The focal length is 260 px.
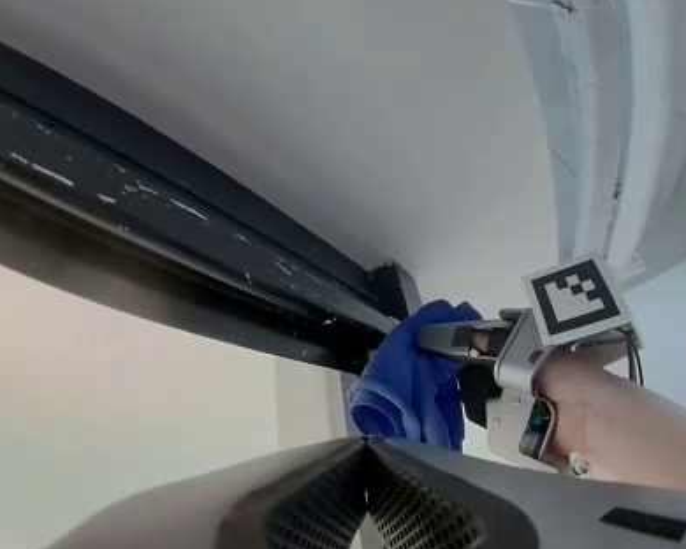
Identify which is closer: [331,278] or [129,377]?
[129,377]

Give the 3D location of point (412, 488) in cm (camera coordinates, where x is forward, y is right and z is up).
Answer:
(6.5, 2.1, -6.6)

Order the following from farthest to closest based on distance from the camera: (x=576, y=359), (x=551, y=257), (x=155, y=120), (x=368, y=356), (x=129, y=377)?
(x=551, y=257), (x=368, y=356), (x=155, y=120), (x=129, y=377), (x=576, y=359)

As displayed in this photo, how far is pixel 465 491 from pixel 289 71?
0.271 meters

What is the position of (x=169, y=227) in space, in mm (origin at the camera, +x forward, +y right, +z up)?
(147, -104, 30)

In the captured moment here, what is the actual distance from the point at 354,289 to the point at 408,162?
0.171 metres

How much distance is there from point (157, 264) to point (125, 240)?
2.4 centimetres

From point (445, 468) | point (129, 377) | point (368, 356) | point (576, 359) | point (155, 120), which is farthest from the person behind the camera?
point (368, 356)

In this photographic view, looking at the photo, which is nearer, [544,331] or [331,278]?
[544,331]

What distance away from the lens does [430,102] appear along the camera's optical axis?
214 mm

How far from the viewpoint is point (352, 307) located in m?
0.266

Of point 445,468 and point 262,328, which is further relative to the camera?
point 262,328

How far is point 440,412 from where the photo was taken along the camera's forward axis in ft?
0.658

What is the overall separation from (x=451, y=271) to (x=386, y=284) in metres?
0.123

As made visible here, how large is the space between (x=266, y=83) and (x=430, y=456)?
0.267 metres

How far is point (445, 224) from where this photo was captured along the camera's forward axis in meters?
0.340

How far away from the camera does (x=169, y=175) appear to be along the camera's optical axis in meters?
0.200

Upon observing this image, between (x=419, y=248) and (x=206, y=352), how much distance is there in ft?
0.992

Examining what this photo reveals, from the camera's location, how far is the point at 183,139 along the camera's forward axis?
221mm

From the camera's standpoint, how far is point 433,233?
353mm

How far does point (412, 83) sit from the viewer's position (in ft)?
0.657

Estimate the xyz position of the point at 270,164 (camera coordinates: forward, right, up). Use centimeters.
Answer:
(25.6, -7.3, 11.0)

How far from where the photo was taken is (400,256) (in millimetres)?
388
